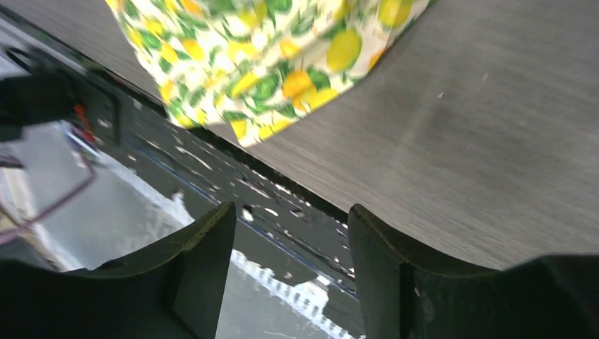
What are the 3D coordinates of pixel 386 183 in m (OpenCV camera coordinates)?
(0.063, 0.007, 0.211)

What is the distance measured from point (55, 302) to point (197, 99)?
22.8cm

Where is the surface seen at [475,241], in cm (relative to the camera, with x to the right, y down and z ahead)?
(11.4, 4.3, 19.2)

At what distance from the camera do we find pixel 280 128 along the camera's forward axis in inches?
9.34

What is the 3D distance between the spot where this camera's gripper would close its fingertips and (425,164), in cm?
9.8

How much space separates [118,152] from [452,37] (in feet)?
1.270

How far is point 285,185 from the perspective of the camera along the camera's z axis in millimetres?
263

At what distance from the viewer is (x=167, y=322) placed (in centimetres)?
7.1

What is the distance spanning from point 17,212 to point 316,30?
3.171 ft

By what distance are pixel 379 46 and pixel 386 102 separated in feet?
0.113

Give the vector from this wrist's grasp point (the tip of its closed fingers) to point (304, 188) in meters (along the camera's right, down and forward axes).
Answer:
(0.010, -0.005, 0.103)

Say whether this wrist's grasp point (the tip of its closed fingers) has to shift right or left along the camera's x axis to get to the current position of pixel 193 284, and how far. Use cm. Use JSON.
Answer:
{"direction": "left", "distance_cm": 2.7}

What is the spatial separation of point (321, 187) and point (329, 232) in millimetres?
40

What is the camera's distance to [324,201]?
0.806 ft

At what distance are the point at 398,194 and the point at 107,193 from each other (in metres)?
0.432

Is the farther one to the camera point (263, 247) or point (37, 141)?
point (37, 141)

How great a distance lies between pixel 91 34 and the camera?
0.339 metres

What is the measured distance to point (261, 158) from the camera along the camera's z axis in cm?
26.5

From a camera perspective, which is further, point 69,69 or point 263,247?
point 69,69

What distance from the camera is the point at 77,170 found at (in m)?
0.487

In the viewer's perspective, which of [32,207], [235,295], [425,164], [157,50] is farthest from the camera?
[32,207]

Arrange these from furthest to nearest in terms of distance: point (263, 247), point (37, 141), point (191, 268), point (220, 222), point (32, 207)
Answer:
point (32, 207) → point (37, 141) → point (263, 247) → point (220, 222) → point (191, 268)

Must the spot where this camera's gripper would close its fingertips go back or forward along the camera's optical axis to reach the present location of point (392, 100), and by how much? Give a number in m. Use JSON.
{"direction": "forward", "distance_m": 0.040}

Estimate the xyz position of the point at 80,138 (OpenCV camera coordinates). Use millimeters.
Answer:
(-318, -51, 447)

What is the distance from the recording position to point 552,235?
0.168 metres

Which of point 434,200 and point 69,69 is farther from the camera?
point 69,69

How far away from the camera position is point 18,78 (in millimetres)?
343
